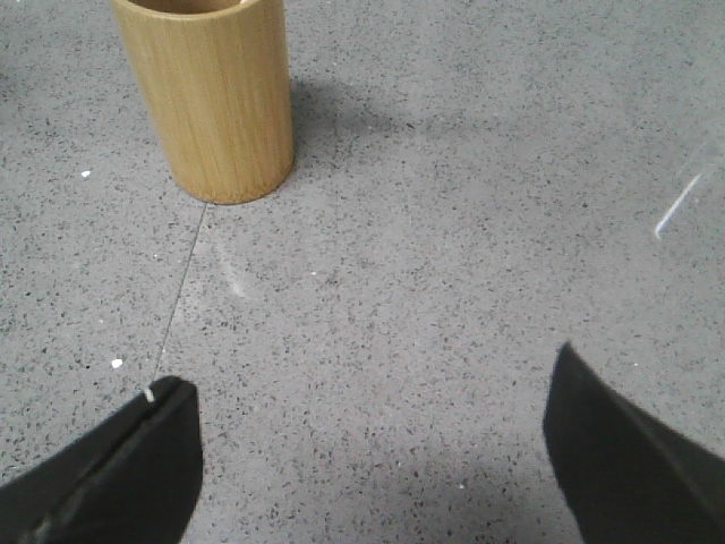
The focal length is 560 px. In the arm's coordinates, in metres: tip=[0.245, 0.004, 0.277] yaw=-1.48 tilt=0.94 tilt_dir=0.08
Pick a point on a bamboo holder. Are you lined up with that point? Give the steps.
Bamboo holder: at (207, 59)
Going straight down, the gripper lands at: (367, 529)
Offset right in the image ≈ -0.070 m
Offset up in the image ≈ 0.180 m
Image right, in the arm's axes = (cos(yaw), sin(yaw)) = (cos(-1.48), sin(-1.48)) = (0.091, -0.996)
Image up, in the arm's axes = (-sin(yaw), cos(yaw)) = (0.996, 0.091)
Move = offset right × image right + offset up × image up = -0.070 × (0.091, -0.996) + 0.180 × (0.996, 0.091) = (0.173, 0.086) m
Target = tip + move = (0.245, 0.004) + (0.173, 0.086) = (0.418, 0.090) m
Distance to move = √(0.173² + 0.086²) = 0.193 m
Lined up (within 0.02 m)? 0.193 ≥ 0.02, so no
